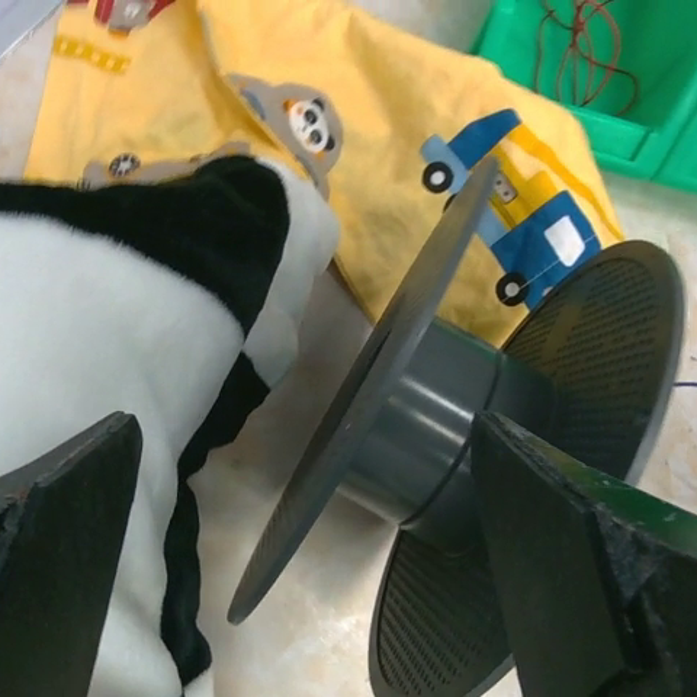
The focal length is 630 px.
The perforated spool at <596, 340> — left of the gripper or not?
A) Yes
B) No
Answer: B
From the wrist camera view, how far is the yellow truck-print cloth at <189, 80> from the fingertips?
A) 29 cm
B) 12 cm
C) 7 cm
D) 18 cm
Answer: A
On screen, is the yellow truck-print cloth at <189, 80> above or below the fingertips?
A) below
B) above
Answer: B
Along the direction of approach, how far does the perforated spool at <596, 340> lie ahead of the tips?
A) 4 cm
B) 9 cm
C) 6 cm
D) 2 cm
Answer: C
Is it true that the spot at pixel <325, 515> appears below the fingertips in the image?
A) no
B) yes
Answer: B
